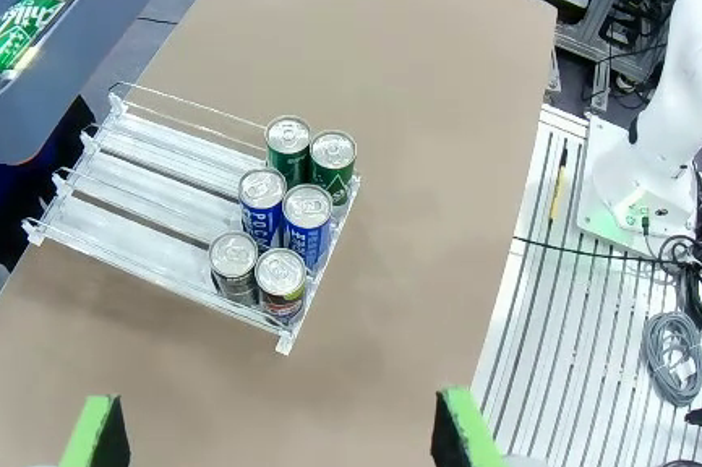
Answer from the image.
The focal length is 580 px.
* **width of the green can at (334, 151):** 44 millimetres
